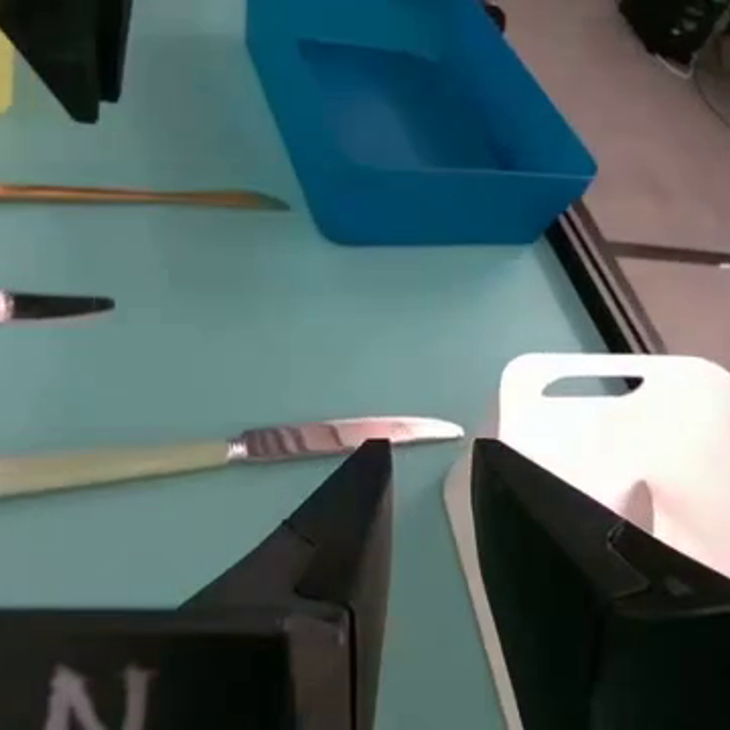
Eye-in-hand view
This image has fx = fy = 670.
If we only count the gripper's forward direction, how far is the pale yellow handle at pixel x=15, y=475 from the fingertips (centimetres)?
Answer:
12.7
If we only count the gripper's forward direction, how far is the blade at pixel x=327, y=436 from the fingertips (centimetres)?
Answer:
19.0
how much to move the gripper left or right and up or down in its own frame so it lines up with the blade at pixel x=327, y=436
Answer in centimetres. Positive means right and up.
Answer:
-3.6, -8.8
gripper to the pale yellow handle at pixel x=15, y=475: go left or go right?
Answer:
left
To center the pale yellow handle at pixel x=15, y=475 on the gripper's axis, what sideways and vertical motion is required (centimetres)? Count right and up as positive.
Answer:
-15.2, -7.3
